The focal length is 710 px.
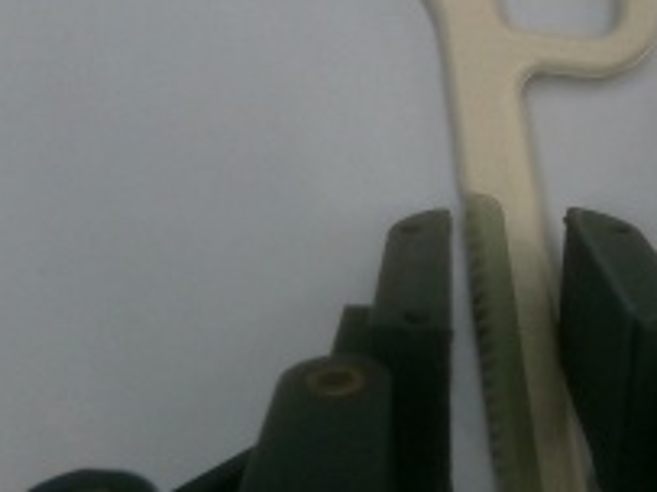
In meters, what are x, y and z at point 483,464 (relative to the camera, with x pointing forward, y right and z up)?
(0.090, 0.020, -0.028)

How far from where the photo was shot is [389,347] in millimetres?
73

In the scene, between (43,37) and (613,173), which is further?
(43,37)

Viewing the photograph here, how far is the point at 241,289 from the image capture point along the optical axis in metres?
0.100

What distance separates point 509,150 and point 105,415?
6.5 cm

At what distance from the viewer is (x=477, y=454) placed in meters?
0.091

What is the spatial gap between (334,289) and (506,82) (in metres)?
0.038

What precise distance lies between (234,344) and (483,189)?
0.132 ft

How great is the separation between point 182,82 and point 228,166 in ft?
0.054

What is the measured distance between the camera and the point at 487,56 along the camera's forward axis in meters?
0.100

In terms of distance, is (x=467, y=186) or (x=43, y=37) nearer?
(x=467, y=186)

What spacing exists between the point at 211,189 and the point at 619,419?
6.3 centimetres

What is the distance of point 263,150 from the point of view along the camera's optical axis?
10.4 centimetres

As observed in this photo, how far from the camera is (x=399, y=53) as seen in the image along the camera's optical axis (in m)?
0.106

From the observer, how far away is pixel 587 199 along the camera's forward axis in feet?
0.307

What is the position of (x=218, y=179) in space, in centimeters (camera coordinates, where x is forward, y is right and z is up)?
(10.4, -1.5, 1.0)

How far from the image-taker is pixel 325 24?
11.0 cm

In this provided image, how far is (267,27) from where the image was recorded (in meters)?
0.111

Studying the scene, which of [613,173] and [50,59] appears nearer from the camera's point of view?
[613,173]

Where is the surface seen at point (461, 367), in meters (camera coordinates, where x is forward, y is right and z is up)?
(0.093, 0.018, -0.016)
